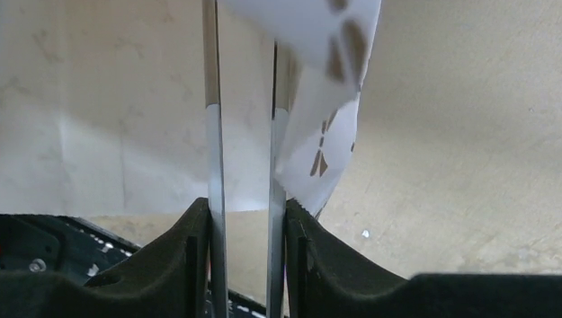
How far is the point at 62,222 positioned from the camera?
330mm

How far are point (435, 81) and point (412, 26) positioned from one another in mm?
40

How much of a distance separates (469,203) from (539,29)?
0.400 feet

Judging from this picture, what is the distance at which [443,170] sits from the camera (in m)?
0.28

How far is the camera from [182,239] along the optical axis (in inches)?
3.87

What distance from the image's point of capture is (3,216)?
32.9cm

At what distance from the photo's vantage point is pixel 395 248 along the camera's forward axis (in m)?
0.30

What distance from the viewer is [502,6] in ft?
0.84

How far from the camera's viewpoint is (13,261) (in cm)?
33.9

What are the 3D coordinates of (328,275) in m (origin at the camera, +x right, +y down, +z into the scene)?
(0.009, 0.023, 0.076)

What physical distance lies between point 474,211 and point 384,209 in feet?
0.21

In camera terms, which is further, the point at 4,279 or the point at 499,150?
the point at 499,150

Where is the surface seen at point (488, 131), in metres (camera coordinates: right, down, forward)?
(0.141, -0.019, 0.275)

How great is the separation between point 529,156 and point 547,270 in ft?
0.29

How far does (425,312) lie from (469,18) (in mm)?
271

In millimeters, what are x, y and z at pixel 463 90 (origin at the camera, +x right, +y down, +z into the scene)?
(123, -46, 271)

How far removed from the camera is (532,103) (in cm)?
26.8

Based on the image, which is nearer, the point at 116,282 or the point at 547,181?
the point at 116,282

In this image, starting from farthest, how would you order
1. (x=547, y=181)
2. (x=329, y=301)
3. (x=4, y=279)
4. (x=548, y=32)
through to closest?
(x=547, y=181), (x=548, y=32), (x=329, y=301), (x=4, y=279)

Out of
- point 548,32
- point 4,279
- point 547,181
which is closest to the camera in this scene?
point 4,279

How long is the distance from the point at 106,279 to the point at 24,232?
328 millimetres

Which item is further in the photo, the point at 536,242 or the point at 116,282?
the point at 536,242

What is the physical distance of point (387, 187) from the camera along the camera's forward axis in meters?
0.29
